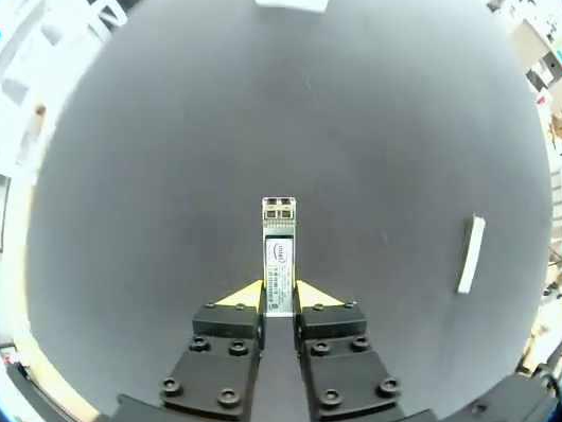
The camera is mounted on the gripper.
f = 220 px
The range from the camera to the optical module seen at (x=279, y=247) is 9.9 centimetres.
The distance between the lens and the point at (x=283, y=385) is 11.8 centimetres.
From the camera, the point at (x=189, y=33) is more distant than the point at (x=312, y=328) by 8.9 centimetres.
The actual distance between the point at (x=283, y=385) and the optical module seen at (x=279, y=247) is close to 10.5 centimetres.
